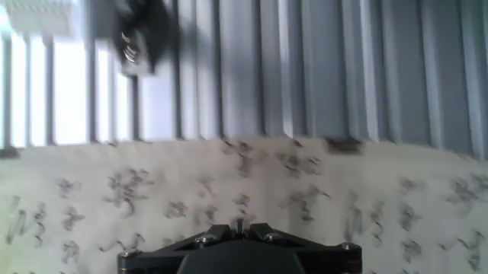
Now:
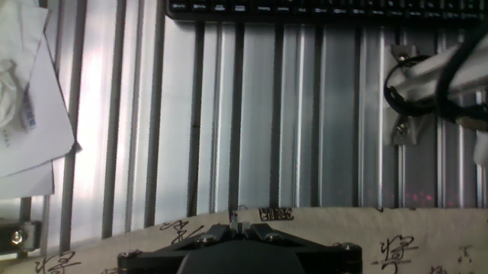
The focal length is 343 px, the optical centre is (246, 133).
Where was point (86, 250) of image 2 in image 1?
out of view
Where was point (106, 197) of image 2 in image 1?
out of view
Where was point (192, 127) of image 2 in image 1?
out of view
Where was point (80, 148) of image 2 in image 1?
out of view
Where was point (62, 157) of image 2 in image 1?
out of view
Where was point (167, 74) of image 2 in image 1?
out of view
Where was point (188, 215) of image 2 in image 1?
out of view
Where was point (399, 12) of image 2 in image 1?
out of view
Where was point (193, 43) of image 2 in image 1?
out of view
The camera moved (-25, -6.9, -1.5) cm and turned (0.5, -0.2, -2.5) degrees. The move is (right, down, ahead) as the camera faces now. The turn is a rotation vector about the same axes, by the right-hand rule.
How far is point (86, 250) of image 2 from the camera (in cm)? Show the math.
In image 1: out of view, so can't triangulate
Depth by eye ≈ 31.7 cm
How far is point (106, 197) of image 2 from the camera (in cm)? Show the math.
In image 1: out of view, so can't triangulate
Depth by eye ≈ 33.2 cm
